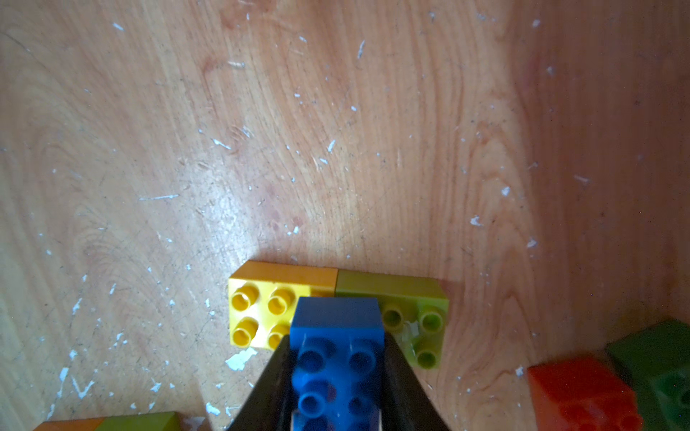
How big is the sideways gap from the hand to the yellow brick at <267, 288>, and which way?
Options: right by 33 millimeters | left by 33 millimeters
left by 33 millimeters

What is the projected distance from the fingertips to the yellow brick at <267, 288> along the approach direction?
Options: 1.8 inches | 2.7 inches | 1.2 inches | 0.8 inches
0.8 inches

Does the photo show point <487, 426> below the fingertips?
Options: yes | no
yes

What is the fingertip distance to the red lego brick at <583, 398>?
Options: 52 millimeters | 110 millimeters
110 millimeters

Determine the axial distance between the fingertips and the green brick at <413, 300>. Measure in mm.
16 millimeters

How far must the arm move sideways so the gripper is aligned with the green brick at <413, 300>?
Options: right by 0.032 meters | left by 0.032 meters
right by 0.032 meters

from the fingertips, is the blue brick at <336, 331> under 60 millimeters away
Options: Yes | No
Yes

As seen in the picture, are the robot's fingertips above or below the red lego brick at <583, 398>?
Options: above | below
above

